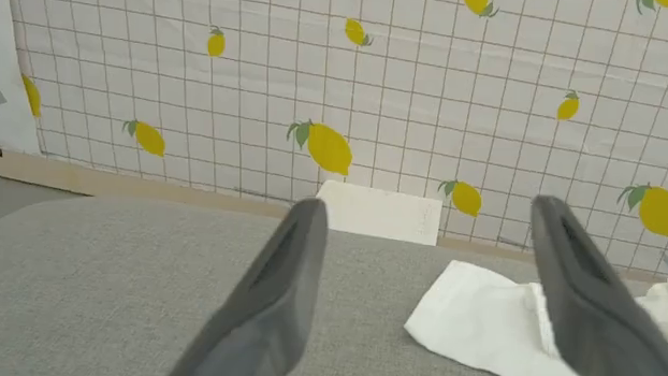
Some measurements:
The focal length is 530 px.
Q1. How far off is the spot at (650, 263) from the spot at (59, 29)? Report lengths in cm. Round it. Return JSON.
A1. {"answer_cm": 113}

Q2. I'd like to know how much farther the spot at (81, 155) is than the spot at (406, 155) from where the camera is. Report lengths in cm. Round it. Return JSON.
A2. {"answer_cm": 17}

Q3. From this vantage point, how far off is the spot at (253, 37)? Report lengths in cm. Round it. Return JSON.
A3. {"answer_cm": 89}

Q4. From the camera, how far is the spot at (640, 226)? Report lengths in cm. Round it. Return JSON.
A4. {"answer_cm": 86}

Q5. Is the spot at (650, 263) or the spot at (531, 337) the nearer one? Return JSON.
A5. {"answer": "spot at (531, 337)"}

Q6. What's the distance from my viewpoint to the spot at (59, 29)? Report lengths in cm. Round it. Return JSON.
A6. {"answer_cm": 97}

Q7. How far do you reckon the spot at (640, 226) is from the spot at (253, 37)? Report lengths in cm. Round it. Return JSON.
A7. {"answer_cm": 74}

